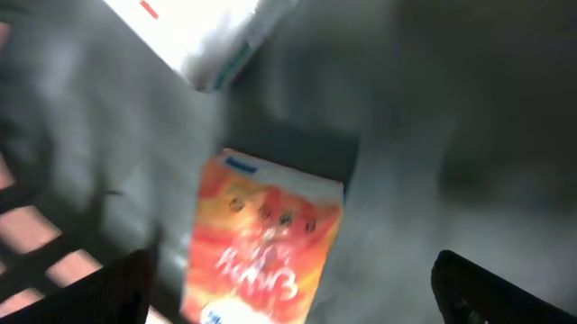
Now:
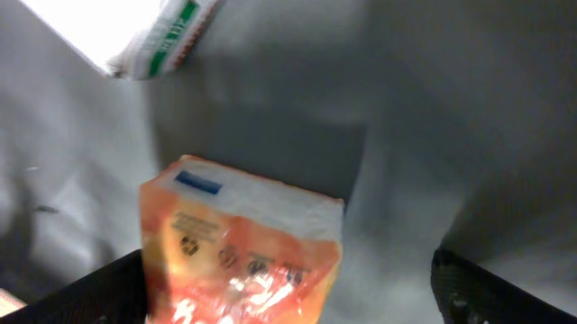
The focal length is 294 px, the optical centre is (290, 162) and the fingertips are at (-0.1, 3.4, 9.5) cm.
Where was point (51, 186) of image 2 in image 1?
[121, 174]
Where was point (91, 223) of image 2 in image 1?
[149, 205]
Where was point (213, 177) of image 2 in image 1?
[249, 165]
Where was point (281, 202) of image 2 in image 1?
[300, 180]
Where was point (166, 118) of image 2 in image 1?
[217, 124]
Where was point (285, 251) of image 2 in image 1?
[304, 209]
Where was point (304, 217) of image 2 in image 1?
[316, 188]
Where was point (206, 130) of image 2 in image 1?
[245, 133]
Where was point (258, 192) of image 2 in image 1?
[283, 173]
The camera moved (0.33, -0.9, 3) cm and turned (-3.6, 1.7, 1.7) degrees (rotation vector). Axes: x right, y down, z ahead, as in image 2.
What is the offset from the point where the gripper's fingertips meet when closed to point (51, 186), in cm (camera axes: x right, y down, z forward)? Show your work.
In image 1: (121, 174)
Lens distortion: small
Corrected for the turn = (121, 174) rotated by (3.6, -1.7, -1.7) degrees = (110, 161)
Disparity in x = 110 − 51 = 59 px
Pixels from centre = 110 − 290 = -180 px
Depth = (focal length × move right − pixels from centre × move ahead) / disparity = (294 × 0.33 − (-180) × 3) / 59 = (97.02 − (-540)) / 59 = 637.02 / 59 = 10.8 cm
Right of the camera = (x − centre x) × depth / focal length = (51 − 290) × 10.8 / 294 = -8.8 cm
Down from the camera = (y − centre y) × depth / focal length = (186 − 162) × 10.8 / 294 = 0.9 cm
From the fingertips = (right, down, depth) − fingertips = (-8.8, 0.9, 10.8) − (-0.1, 3.4, 9.5) = (-8.7, -2.5, 1.3) cm
If I closed now, would that point be between the fingertips? no
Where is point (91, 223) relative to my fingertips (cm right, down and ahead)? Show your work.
In image 1: (149, 205)
Lens distortion: small
Corrected for the turn = (149, 205) rotated by (3.6, -1.7, -1.7) degrees = (140, 191)
Disparity in x = 140 − 91 = 49 px
Pixels from centre = 140 − 290 = -150 px
Depth = (focal length × move right − pixels from centre × move ahead) / disparity = (294 × 0.33 − (-150) × 3) / 49 = (97.02 − (-450)) / 49 = 547.02 / 49 = 11.2 cm
Right of the camera = (x − centre x) × depth / focal length = (91 − 290) × 11.2 / 294 = -7.6 cm
Down from the camera = (y − centre y) × depth / focal length = (223 − 162) × 11.2 / 294 = 2.3 cm
From the fingertips = (right, down, depth) − fingertips = (-7.6, 2.3, 11.2) − (-0.1, 3.4, 9.5) = (-7.5, -1.1, 1.7) cm
If I closed now, would that point be between the fingertips? no
